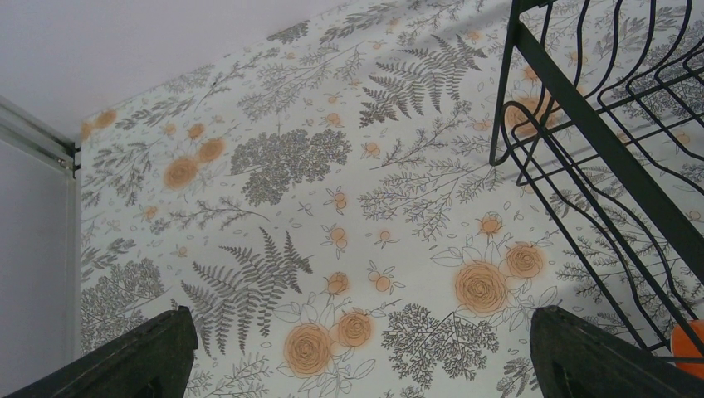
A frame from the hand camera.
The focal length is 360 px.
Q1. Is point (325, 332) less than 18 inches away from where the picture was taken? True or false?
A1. true

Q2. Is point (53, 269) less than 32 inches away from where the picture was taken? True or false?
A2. true

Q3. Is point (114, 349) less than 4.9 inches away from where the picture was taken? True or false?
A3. true

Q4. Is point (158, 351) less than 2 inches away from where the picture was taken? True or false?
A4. false

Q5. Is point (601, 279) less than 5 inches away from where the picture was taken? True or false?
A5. false

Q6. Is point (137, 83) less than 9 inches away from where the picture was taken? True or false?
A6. false

